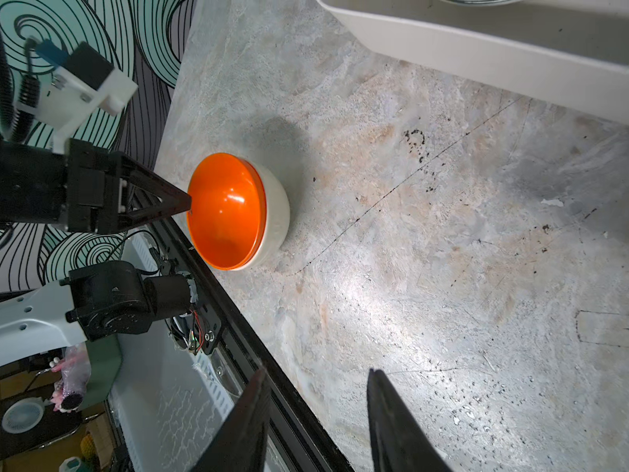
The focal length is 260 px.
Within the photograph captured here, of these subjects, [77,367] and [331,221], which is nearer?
[331,221]

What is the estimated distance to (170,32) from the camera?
0.494 m

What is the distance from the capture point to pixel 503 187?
19.3 centimetres

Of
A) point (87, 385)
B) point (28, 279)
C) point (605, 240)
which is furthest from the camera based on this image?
point (87, 385)

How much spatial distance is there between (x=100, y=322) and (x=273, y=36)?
39.4cm

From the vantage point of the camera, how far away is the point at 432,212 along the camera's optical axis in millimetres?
223

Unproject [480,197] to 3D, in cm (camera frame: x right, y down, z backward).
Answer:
(12.7, -2.8, -20.2)

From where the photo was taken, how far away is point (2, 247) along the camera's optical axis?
1.650 ft

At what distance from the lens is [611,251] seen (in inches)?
6.31

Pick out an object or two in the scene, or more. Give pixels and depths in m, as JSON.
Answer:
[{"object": "cream bowl", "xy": [276, 216], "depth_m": 0.265}, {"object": "cream-white plastic bin", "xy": [501, 69], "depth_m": 0.156}, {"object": "orange bowl", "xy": [223, 209], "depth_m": 0.307}]

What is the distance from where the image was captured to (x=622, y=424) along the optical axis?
158 millimetres

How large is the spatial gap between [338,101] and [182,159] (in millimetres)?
327

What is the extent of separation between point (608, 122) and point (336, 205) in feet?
0.662

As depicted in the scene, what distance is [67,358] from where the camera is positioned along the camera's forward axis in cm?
59.0

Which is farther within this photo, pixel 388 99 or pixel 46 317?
pixel 46 317

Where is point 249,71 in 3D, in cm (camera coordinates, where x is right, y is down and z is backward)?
(-8.9, -21.4, -36.7)

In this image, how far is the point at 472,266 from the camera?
20.5 centimetres

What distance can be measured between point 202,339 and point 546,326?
1.351 ft
